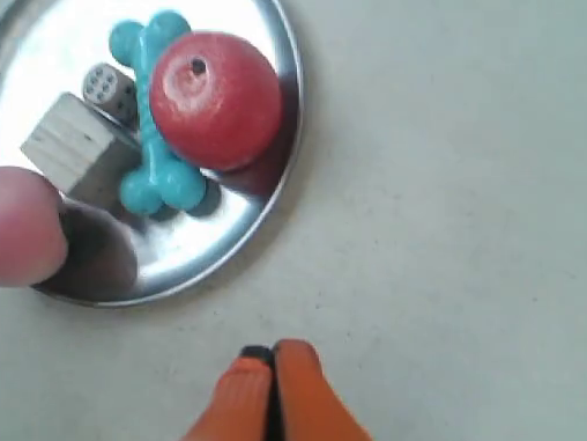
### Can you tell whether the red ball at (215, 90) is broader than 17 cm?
no

